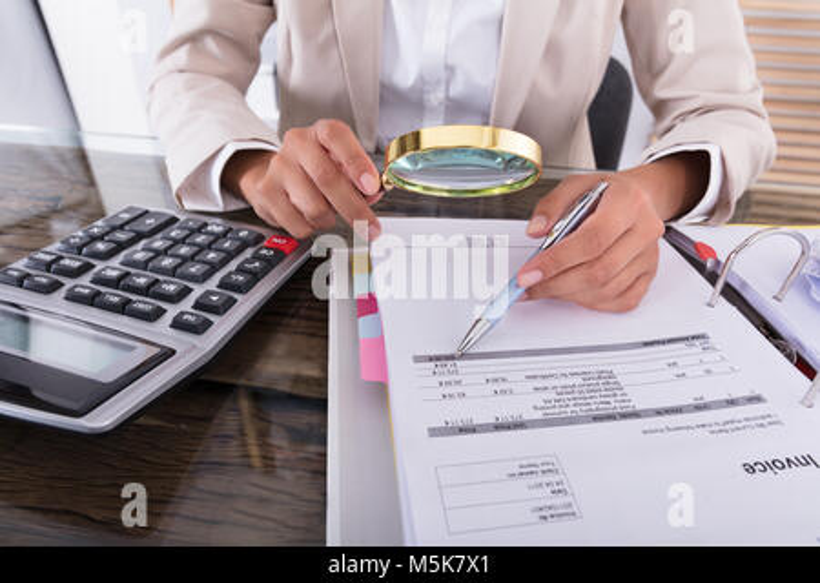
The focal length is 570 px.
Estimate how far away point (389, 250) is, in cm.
38.0
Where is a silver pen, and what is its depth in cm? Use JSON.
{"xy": [512, 285], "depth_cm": 32.5}
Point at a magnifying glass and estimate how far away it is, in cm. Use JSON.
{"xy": [461, 161], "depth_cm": 33.7}
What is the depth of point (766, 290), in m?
0.358
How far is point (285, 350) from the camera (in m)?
0.321
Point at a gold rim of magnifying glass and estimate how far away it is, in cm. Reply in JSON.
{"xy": [461, 141], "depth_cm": 30.7}
